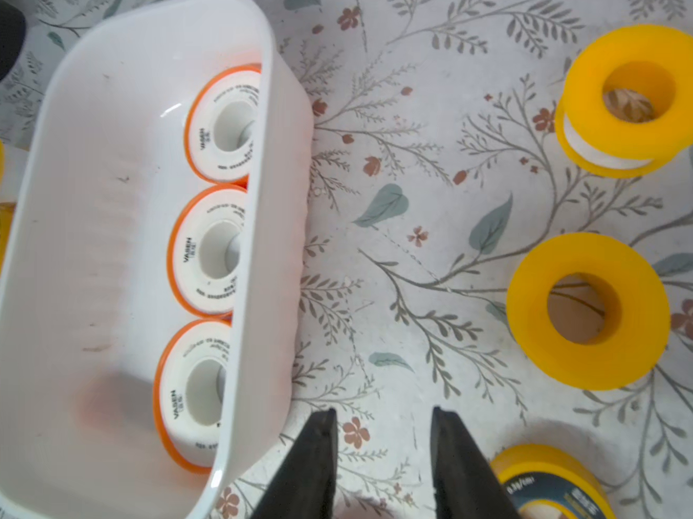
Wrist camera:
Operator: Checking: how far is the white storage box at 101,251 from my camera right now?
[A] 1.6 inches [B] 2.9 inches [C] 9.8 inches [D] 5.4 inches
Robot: [C]
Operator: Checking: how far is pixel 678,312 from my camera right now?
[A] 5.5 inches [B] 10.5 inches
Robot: [A]
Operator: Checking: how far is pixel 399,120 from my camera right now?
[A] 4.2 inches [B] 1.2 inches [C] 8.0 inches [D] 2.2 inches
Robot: [C]
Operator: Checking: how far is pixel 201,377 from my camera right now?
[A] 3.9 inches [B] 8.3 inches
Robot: [B]
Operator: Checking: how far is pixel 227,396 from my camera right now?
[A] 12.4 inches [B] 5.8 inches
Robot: [B]
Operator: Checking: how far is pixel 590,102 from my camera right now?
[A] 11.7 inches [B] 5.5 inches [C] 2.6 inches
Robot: [B]
